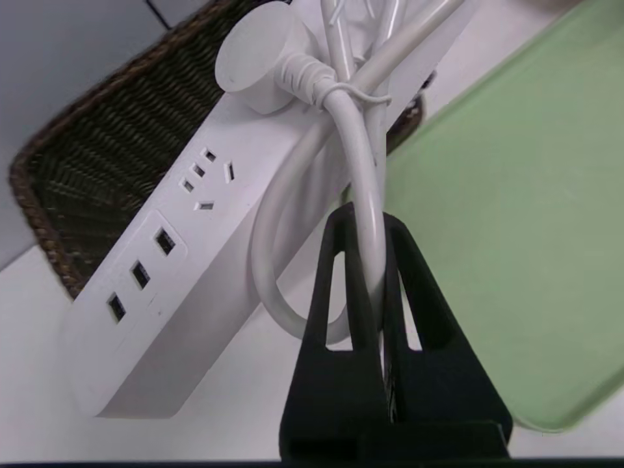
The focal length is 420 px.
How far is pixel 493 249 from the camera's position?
0.36m

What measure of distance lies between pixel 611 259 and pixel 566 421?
5.37 inches

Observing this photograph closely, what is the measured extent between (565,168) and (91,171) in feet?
1.41

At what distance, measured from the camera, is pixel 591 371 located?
317 millimetres

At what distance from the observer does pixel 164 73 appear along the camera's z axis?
36.4 centimetres

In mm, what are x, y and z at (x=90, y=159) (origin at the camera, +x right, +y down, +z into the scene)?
(-199, -67, 386)

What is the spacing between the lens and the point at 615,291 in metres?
0.33

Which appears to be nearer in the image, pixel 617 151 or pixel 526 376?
pixel 526 376

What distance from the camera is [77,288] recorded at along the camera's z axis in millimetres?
320

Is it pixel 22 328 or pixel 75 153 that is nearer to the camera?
pixel 75 153

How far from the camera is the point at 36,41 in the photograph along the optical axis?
307 mm

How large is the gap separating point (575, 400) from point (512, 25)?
353mm

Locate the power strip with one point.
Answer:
(165, 260)

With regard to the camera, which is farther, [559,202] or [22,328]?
[22,328]

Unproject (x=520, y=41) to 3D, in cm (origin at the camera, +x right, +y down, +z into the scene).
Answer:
(20.6, -19.0, 40.2)

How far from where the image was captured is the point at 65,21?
30.7 centimetres

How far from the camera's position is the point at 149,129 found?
399 mm

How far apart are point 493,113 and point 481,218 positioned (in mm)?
104
